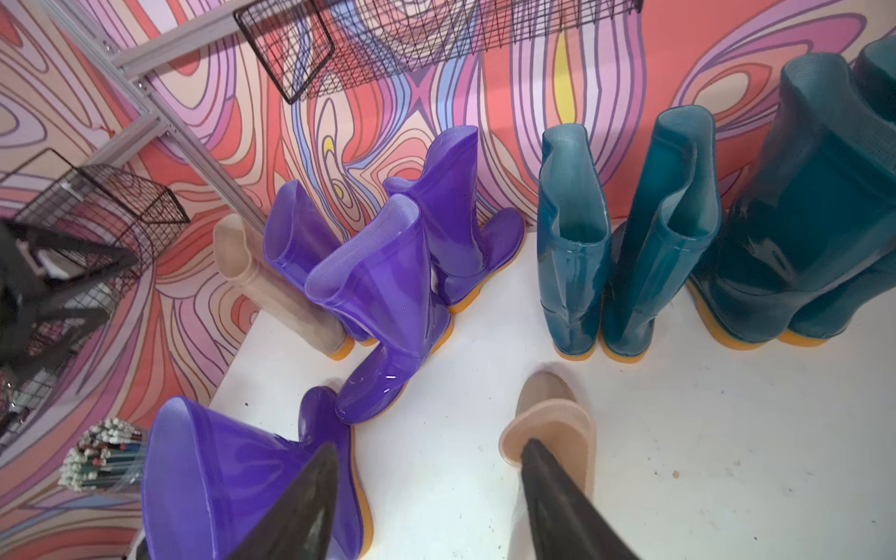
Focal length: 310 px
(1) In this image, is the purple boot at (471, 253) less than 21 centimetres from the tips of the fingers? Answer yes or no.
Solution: no
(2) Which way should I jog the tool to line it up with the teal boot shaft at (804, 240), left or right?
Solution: right
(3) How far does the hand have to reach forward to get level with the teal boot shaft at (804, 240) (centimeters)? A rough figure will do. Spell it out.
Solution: twenty-one centimetres
